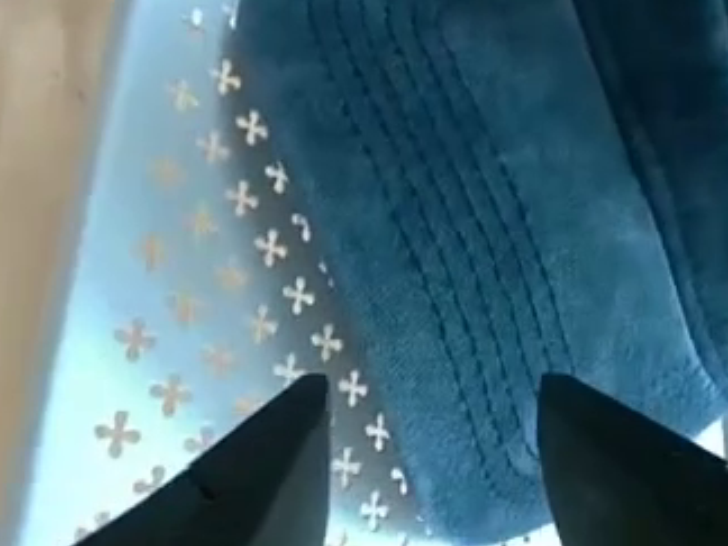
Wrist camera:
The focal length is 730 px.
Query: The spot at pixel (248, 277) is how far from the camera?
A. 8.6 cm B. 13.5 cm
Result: B. 13.5 cm
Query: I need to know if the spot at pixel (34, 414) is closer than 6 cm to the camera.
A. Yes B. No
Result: B. No
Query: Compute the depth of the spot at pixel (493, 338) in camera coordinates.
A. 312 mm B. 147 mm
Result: B. 147 mm
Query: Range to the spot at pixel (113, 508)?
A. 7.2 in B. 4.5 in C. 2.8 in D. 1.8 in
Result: B. 4.5 in
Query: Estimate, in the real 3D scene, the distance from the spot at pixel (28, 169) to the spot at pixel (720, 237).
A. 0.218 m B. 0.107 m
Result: A. 0.218 m
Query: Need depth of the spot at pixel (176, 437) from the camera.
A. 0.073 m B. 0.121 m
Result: B. 0.121 m
